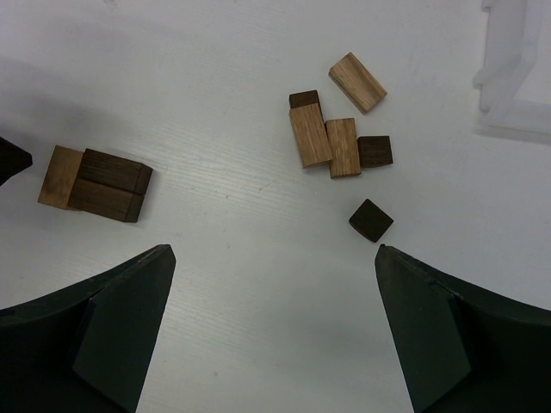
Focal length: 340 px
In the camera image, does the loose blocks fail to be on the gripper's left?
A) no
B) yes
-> B)
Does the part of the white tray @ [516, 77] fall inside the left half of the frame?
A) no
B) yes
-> A)
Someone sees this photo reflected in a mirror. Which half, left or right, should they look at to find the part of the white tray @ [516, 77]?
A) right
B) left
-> B)
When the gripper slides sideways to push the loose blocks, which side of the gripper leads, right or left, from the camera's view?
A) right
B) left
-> A)
